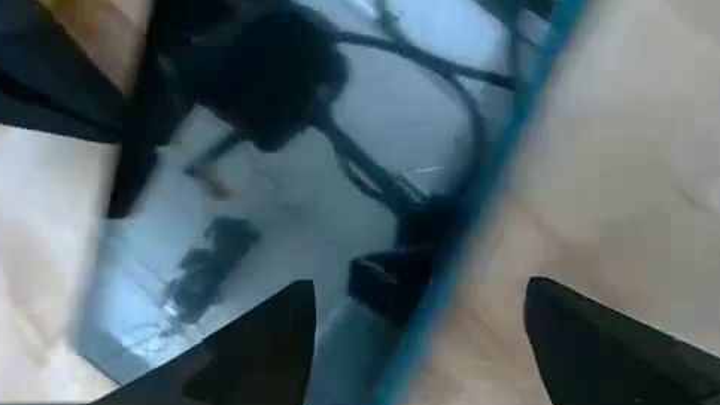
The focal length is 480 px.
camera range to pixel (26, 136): 7.2 inches.
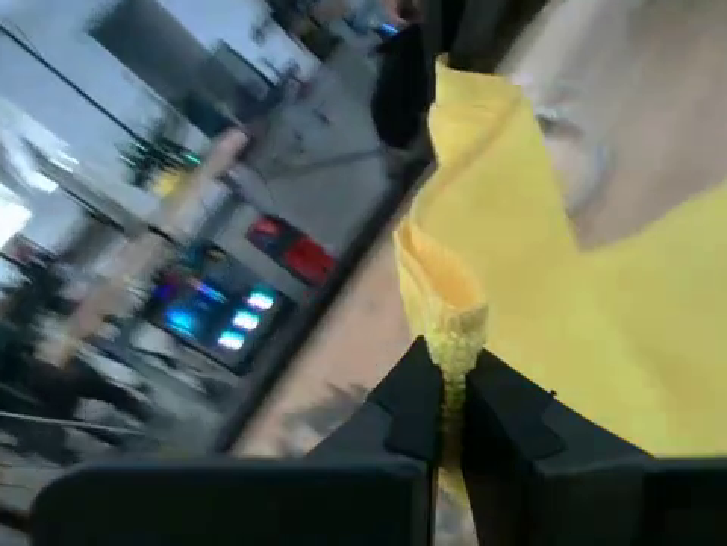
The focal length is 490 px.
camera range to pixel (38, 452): 94.3 inches.
